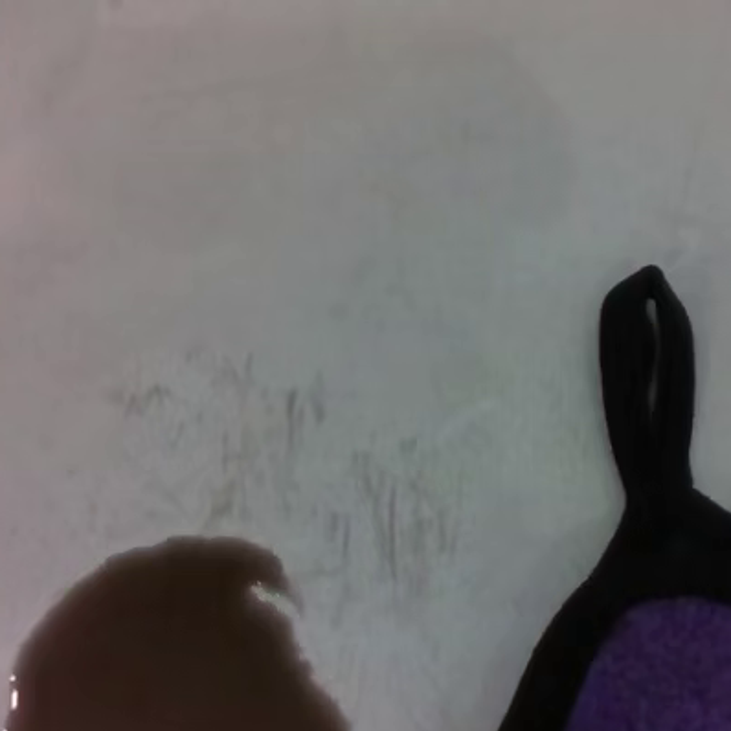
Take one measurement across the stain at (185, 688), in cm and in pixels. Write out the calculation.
Actual size ≈ 5.1 cm
Endpoints: (12, 706), (312, 676)
Apparent size = √((312 - 12)² + (706 - 676)²) = 301 px
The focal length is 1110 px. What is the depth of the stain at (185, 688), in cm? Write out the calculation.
Distance from the camera = focal length · actual size / apparent size = 1110 · 5.1 / 301 = 18.8 cm
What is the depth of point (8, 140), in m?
0.231
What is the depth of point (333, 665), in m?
0.196
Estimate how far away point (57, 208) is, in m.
0.226
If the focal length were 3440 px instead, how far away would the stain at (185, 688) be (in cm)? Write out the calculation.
Distance from the camera = focal length · actual size / apparent size = 3440 · 5.1 / 301 = 58.3 cm
